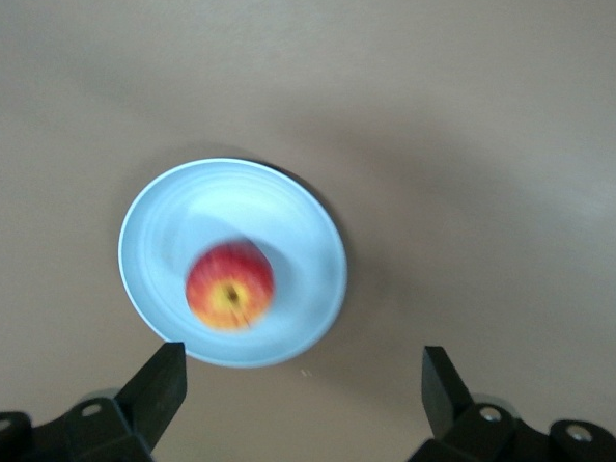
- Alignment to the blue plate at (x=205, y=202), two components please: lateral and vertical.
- left by 10.0 cm / up by 5.8 cm
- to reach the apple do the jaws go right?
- no
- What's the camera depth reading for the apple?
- 30.3 cm
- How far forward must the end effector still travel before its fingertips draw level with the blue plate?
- 19.8 cm
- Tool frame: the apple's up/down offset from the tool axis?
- up by 0.3 cm
